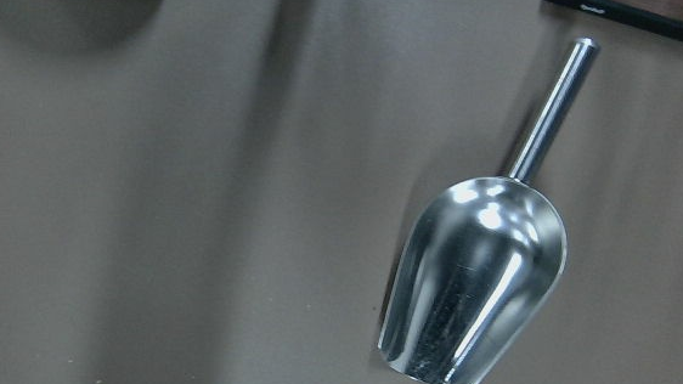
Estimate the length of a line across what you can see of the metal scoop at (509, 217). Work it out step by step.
Physical size ≈ 8.1 cm
Endpoints: (463, 181), (564, 260)
Size in pixels = √((564 − 463)² + (260 − 181)²) = 128 px
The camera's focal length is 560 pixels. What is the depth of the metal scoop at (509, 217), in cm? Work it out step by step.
Depth = focal length × physical size ÷ size in pixels = 560 × 8.1 ÷ 128 = 35.4 cm
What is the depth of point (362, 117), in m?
0.39
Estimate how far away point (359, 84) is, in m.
0.39
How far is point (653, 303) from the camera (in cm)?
39.5
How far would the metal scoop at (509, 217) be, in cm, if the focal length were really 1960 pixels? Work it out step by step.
Depth = focal length × physical size ÷ size in pixels = 1960 × 8.1 ÷ 128 = 124.0 cm
